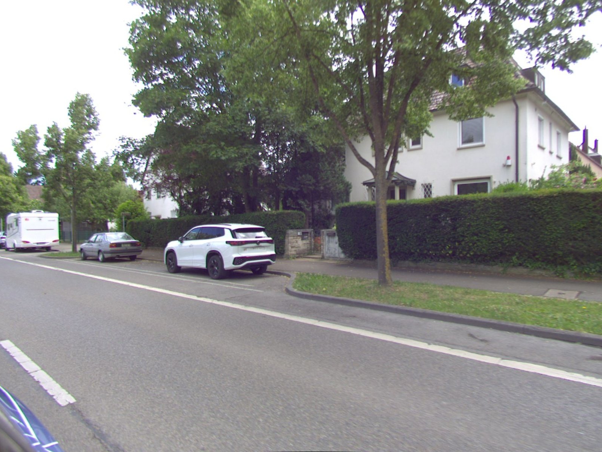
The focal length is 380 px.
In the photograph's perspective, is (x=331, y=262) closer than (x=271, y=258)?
No

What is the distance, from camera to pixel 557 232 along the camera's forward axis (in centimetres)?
850

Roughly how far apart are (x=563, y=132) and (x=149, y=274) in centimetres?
2261

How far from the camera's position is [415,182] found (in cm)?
1893

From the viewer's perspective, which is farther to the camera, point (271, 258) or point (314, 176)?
point (314, 176)

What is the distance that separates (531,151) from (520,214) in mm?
8571

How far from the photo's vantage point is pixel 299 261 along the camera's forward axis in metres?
15.5

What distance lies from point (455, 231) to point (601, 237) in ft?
10.9

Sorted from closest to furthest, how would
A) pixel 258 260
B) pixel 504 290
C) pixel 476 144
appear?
pixel 504 290
pixel 258 260
pixel 476 144

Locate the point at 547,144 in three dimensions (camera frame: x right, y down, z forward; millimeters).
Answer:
(12032, -3865, 17815)

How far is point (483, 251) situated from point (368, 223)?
3.65 m

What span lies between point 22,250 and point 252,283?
87.4ft

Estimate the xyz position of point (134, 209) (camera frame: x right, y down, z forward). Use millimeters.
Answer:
(-13210, -1285, 30492)

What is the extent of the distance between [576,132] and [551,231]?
17.9 m

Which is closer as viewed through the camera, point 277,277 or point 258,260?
point 258,260

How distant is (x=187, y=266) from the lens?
40.8 ft

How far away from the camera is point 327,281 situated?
9.69 m

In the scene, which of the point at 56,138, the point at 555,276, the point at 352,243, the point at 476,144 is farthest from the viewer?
the point at 56,138

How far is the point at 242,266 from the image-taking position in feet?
35.7

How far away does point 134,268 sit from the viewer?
16.1 meters

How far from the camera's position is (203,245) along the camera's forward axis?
11796 mm

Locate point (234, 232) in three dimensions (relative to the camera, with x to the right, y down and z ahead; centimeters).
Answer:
(-192, 20, 1109)

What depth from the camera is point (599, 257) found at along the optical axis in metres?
8.26
